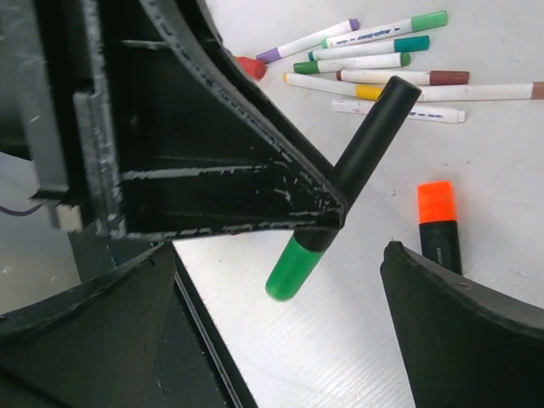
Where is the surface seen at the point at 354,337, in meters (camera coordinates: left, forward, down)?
(-0.068, 0.297, 0.110)

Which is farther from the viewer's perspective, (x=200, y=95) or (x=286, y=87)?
(x=286, y=87)

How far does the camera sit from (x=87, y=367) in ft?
0.266

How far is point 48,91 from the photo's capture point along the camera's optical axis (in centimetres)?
10.4

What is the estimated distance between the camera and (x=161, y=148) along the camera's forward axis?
12.6cm

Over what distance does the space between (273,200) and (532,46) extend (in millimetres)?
291

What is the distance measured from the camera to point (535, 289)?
245 mm

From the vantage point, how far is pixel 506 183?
0.272 metres

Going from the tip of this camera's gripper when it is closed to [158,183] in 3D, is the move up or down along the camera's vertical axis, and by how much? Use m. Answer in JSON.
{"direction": "up", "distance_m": 0.026}

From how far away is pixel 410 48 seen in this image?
33.9 centimetres

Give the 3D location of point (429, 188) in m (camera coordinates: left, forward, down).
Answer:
(-0.124, 0.285, -0.012)

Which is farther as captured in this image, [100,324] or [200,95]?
[200,95]

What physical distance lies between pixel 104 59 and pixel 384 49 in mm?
311

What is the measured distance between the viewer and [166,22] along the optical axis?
0.329ft

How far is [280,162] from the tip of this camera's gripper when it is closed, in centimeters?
4.0

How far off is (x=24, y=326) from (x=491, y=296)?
0.101m

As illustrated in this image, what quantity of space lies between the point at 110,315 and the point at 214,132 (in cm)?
6.4

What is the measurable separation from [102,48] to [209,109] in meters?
0.034

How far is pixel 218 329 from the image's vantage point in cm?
36.6

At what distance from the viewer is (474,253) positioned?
270mm

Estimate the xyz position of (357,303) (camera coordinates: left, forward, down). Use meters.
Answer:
(-0.072, 0.304, 0.083)

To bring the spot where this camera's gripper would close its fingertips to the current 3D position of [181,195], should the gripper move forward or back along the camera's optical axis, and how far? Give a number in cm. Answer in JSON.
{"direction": "back", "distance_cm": 1.8}

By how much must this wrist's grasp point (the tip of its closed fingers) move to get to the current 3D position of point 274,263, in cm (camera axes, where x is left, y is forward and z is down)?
(0.0, 20.6, 3.8)

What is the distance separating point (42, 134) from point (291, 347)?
27.2 centimetres

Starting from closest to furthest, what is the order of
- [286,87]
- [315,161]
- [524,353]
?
1. [524,353]
2. [315,161]
3. [286,87]

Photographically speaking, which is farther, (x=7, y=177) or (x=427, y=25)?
(x=7, y=177)

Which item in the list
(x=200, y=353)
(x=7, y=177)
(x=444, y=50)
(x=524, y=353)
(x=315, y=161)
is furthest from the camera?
(x=7, y=177)
